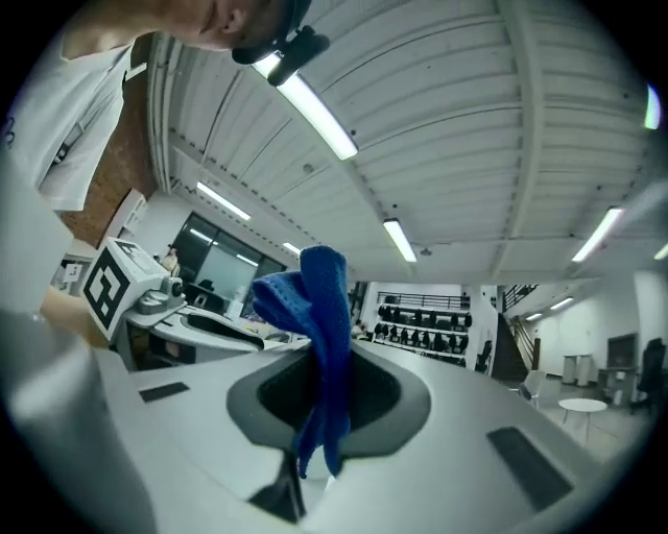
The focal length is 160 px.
Could you estimate how far the cloth at pixel x=318, y=335 is from the camera, in m?
0.08 meters
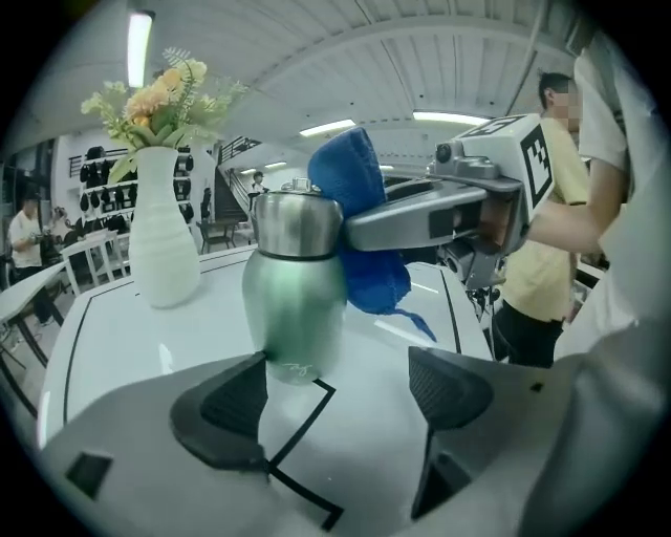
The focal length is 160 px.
Could you estimate how far the green bottle at pixel x=295, y=295 is from the camera, in m?
0.08 meters
